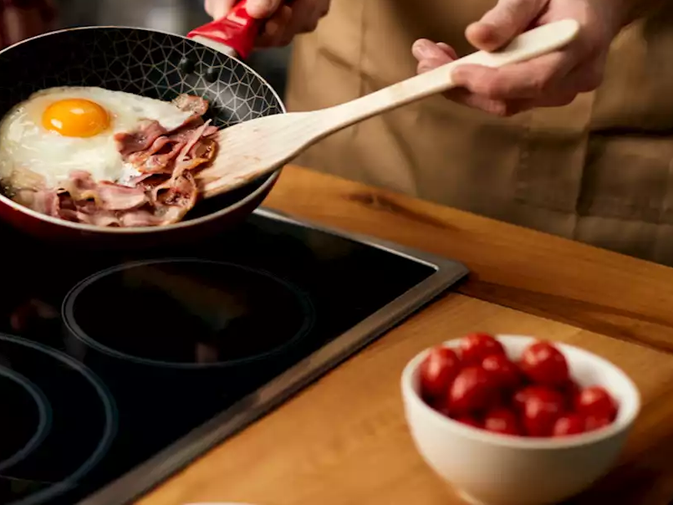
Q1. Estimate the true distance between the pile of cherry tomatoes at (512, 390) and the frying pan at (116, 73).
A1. About 418 millimetres.

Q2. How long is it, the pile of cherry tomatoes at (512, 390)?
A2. 99 millimetres, roughly.

